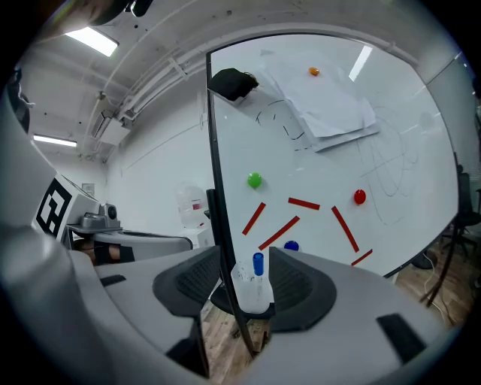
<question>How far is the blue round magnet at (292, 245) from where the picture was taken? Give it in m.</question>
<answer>0.202 m.</answer>
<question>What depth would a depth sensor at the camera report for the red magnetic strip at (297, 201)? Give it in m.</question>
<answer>0.207 m.</answer>
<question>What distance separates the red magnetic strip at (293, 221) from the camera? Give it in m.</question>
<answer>0.209 m.</answer>
